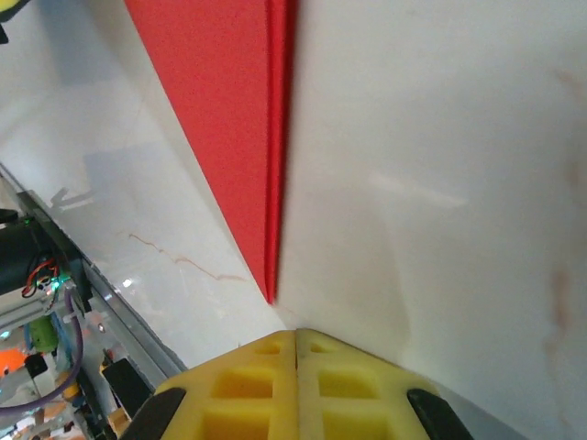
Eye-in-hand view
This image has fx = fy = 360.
**Question:** Looking at this photo, what's the depth of the spot at column 407, row 295, in centimeters?
**Answer:** 6.5 centimetres.

**Question:** Could you check which is nearer to the camera, the spot at column 96, row 271 or the spot at column 355, row 39?
**Answer:** The spot at column 355, row 39.

**Question:** Give me the range from the camera to the spot at column 265, row 187. Answer in centimeters.
**Answer:** 8.2 centimetres.

**Question:** Please tell me the depth of the spot at column 279, row 125 as seen from the camera. Answer in centimeters.
**Answer:** 7.1 centimetres.

**Question:** Checking: how far is the spot at column 290, row 110 from my camera right now, in centimeters?
**Answer:** 6.9 centimetres.

